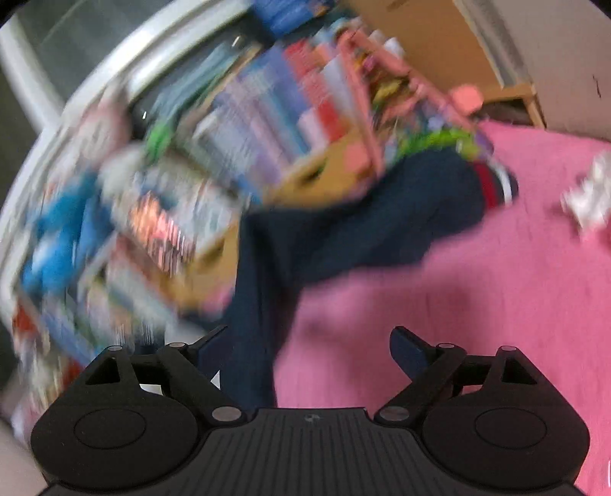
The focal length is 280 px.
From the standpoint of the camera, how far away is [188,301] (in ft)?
1.77

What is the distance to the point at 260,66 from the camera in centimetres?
42.9

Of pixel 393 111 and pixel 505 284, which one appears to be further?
pixel 393 111

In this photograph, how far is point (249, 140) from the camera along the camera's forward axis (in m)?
0.47

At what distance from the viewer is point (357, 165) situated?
39.8 cm

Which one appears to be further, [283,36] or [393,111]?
[283,36]

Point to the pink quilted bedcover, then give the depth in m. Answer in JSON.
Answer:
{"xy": [477, 305], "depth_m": 0.200}

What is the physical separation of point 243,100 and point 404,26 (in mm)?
307

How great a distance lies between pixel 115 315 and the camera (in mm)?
548

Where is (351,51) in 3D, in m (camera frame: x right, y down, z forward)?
(0.045, -0.247, 0.263)

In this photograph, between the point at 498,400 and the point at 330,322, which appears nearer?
the point at 498,400

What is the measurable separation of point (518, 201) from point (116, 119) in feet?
2.36

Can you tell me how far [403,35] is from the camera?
32.5cm

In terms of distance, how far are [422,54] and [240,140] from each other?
0.34m

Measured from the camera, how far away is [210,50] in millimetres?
508

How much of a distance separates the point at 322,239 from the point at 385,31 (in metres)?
0.38

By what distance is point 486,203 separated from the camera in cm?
23.2

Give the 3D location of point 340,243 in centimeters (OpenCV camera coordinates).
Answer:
(2.7, -2.0, 28.7)
